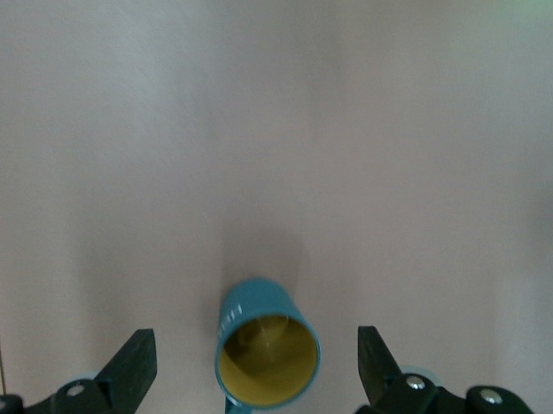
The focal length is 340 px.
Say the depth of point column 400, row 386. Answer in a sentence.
The camera sees point column 400, row 386 at a depth of 102 mm.

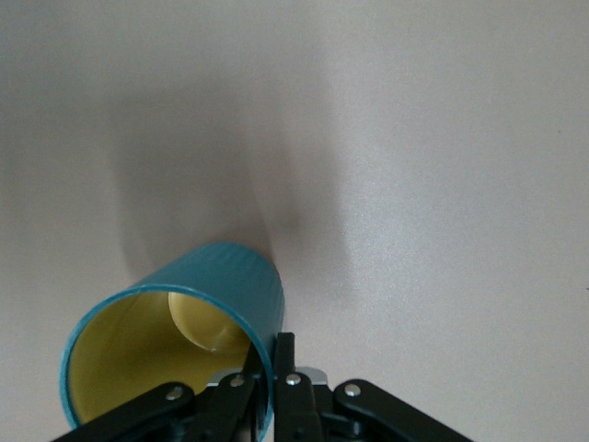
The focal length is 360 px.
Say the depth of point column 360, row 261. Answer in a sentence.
The camera sees point column 360, row 261 at a depth of 219 mm.

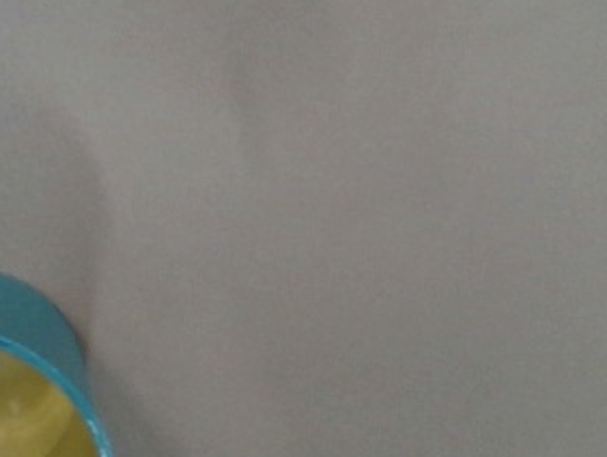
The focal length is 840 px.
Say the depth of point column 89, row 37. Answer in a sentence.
The camera sees point column 89, row 37 at a depth of 258 mm.

